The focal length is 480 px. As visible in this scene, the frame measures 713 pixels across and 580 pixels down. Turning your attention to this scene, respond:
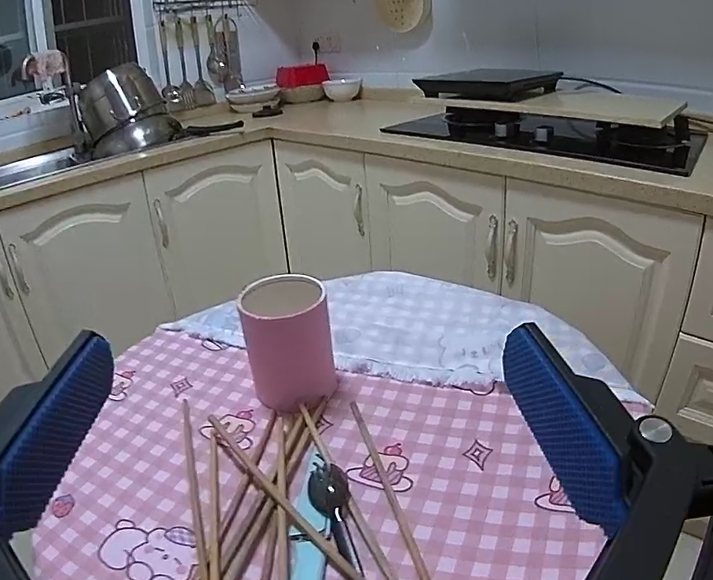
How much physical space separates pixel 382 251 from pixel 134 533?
1.024 m

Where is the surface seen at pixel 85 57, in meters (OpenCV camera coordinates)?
(-1.044, -0.857, 1.493)

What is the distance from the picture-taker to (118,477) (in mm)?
370

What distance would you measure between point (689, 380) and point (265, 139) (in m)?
1.309

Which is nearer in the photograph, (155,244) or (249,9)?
(155,244)

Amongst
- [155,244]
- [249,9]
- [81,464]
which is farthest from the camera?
[249,9]

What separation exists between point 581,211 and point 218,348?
25.92 inches

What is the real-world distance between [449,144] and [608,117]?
35.6cm

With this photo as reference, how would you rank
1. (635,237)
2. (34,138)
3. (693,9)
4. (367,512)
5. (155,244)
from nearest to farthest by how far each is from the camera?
(367,512), (635,237), (693,9), (155,244), (34,138)

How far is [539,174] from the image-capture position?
84.1cm

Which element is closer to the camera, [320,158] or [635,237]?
[635,237]

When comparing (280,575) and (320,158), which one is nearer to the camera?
(280,575)

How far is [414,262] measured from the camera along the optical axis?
119.4 centimetres

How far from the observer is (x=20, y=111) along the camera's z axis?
1.353 meters

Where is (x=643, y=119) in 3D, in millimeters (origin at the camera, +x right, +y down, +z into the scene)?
(549, -288, 755)

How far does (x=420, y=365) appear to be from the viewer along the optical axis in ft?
1.644

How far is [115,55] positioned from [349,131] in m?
1.111

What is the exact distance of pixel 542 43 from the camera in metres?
1.238

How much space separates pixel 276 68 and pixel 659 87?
158.8 cm

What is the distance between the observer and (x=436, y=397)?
0.460m

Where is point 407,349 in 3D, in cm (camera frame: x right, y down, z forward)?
(5.5, 6.5, 52.7)

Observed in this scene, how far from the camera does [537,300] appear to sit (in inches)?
37.88

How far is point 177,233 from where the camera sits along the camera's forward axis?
1.328 metres
